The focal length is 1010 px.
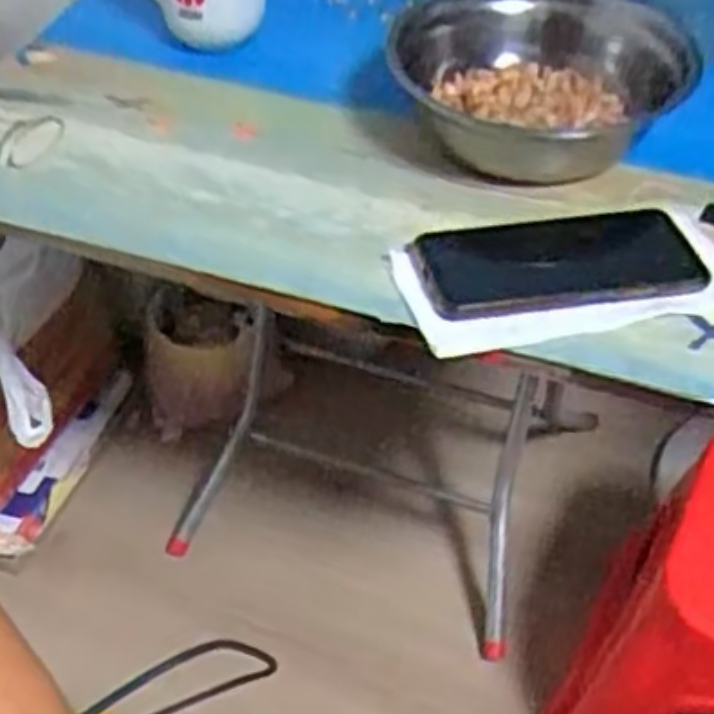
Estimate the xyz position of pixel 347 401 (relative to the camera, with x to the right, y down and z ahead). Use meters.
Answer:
(-0.012, 0.051, 1.090)

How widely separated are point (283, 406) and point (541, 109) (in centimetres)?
46.4

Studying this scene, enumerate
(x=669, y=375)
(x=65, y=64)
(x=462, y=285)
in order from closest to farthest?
(x=669, y=375) < (x=462, y=285) < (x=65, y=64)

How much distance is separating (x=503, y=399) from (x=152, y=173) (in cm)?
50.4

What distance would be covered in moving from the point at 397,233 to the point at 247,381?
0.47 meters

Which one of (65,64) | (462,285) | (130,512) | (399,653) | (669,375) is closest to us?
(669,375)

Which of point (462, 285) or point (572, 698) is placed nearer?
point (462, 285)

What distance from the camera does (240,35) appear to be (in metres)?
0.76

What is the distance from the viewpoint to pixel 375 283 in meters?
0.63

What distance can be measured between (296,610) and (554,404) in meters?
0.34

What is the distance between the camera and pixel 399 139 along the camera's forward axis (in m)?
0.72

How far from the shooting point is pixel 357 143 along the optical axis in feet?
2.37

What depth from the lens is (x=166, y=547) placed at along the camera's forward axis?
1.05 meters

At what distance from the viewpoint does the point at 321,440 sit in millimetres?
1079

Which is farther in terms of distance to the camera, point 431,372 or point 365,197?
point 431,372

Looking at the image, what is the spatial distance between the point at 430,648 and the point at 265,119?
0.52m

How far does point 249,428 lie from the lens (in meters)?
1.09

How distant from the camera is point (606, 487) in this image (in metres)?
1.09

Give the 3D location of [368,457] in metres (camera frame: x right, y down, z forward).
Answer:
(0.011, 0.109, 1.069)

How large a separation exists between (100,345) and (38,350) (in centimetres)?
6.7

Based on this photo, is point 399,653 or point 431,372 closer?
point 399,653

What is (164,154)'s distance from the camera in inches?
27.64

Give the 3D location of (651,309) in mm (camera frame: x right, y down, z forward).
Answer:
(170, -24, 615)
